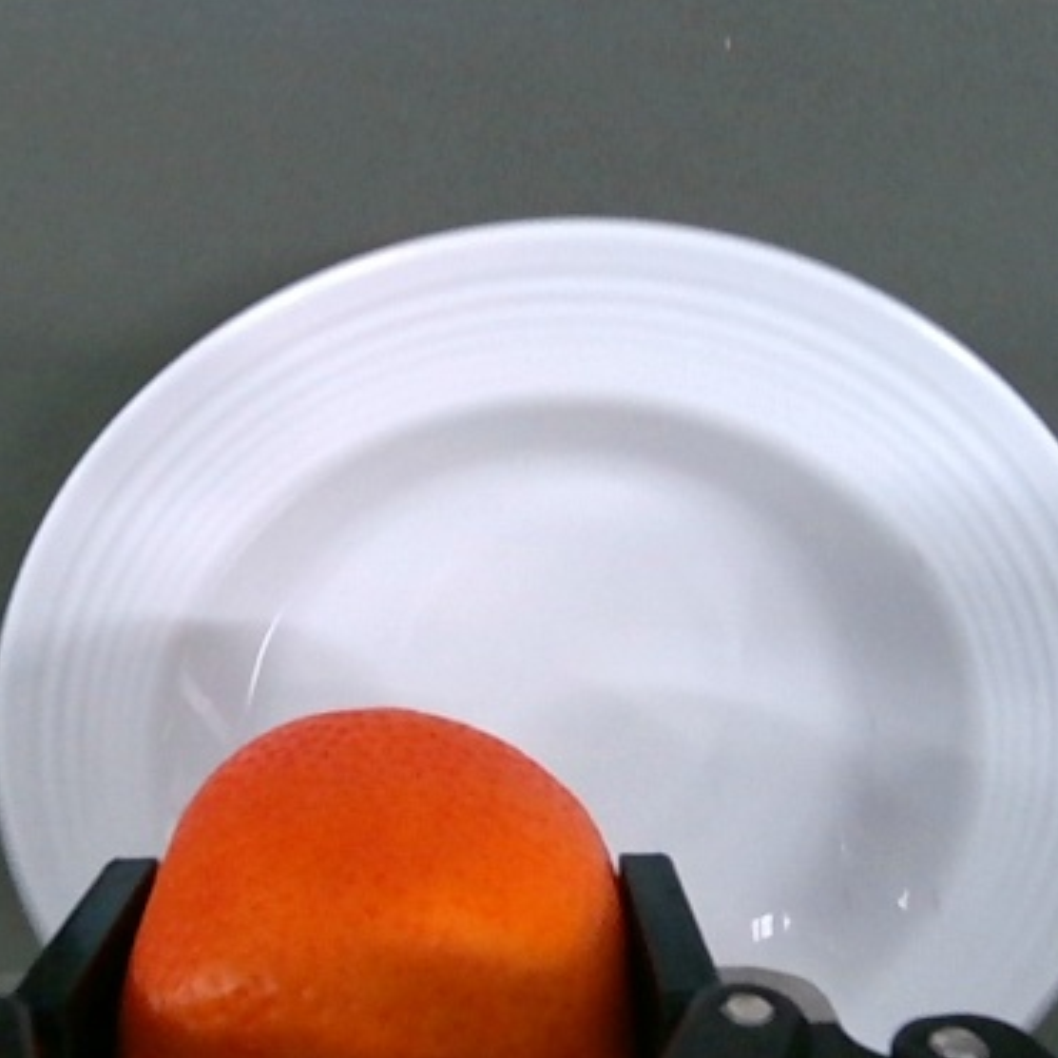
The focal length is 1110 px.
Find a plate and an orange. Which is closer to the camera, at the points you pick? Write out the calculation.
Plate: pixel (645, 500), depth: about 21.2 cm
Orange: pixel (380, 993), depth: about 11.6 cm
Compare the depths: 11.6 < 21.2
Closer to the camera: orange
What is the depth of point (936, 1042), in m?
0.105
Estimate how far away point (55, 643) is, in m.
0.201
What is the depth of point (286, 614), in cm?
22.0
